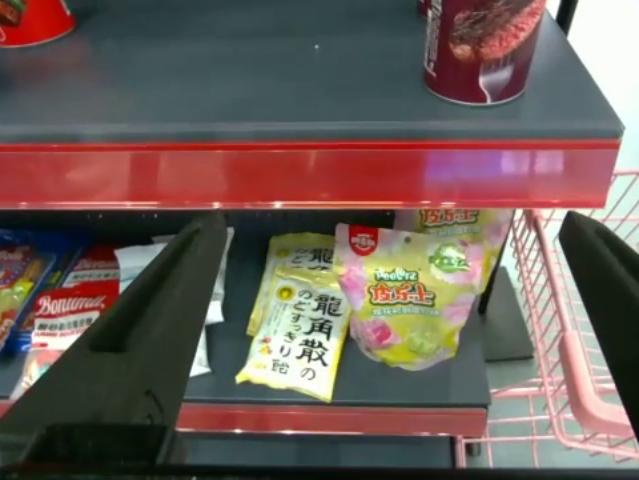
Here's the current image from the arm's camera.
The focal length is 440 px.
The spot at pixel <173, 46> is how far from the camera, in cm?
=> About 35.4 cm.
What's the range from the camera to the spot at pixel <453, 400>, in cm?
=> About 54.7 cm.
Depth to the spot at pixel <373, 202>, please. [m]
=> About 0.258 m.
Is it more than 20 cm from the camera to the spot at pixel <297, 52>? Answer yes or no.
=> Yes.
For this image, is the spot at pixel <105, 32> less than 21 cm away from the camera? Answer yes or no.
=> No.
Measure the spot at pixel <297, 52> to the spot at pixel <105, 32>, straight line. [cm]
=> About 18.0 cm.
